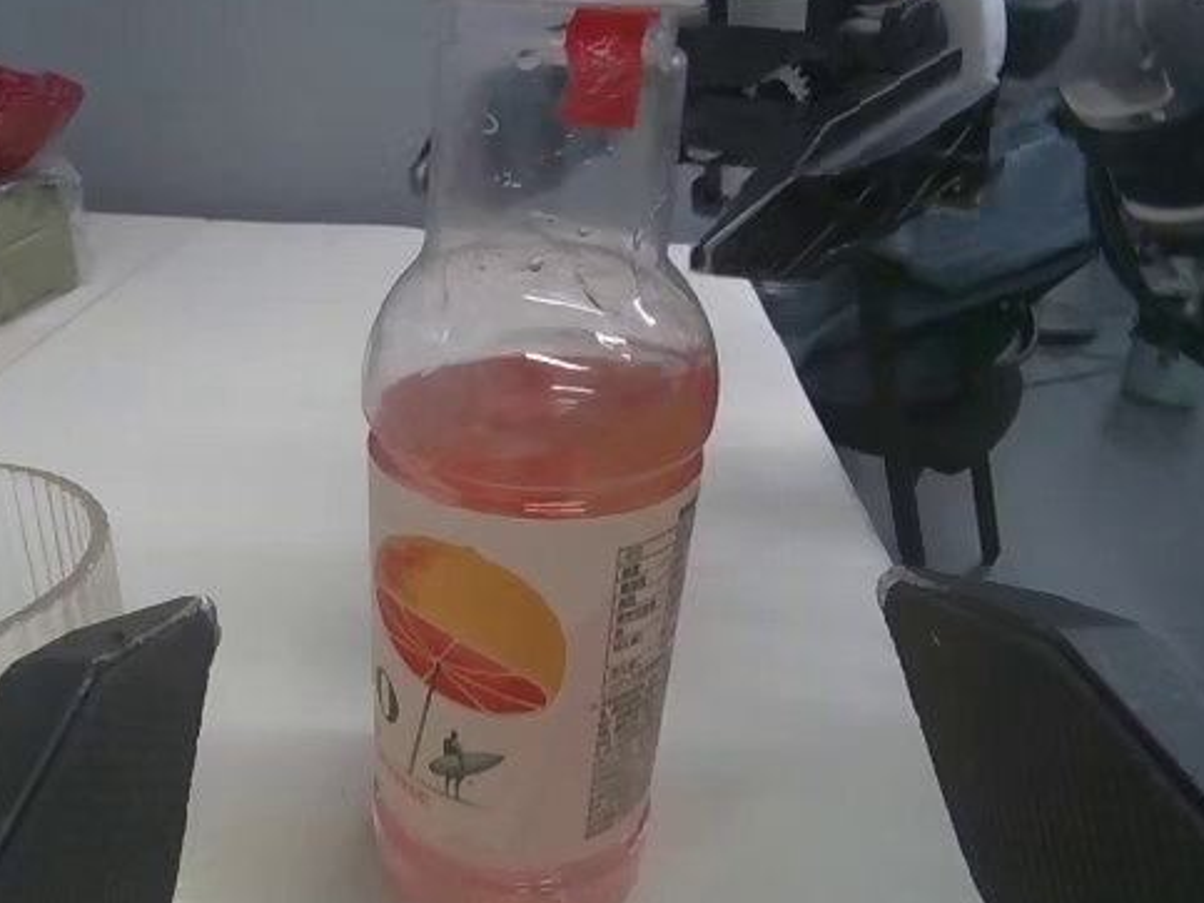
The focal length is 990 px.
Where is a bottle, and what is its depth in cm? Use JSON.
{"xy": [542, 352], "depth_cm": 15.5}
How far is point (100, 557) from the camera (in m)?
0.167
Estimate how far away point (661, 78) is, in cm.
14.8
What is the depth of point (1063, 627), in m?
0.074
